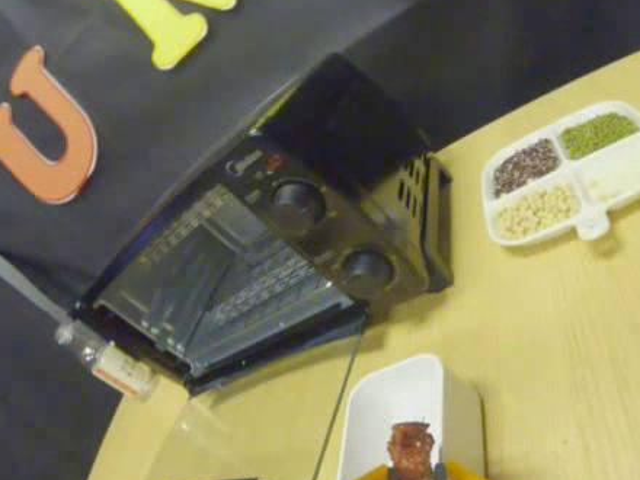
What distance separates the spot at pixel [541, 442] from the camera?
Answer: Roughly 21.1 cm
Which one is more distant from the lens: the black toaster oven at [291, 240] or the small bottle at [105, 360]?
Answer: The small bottle
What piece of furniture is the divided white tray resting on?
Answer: The divided white tray is on a light wooden table.
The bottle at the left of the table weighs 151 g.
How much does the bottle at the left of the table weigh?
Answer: The bottle weighs 151 g.
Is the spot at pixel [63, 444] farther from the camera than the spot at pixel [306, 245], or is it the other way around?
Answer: The spot at pixel [63, 444]
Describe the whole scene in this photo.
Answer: A tilted view shows a black toaster oven with its glass door open on a light wooden table, with a dark backdrop carrying colorful letters behind it. Around the oven are a small clear bottle, a white open container and a divided white tray of grains or beans. A reddish-brown item appears at the bottom edge, between orange-yellow tips.
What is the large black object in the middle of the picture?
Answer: A toaster oven
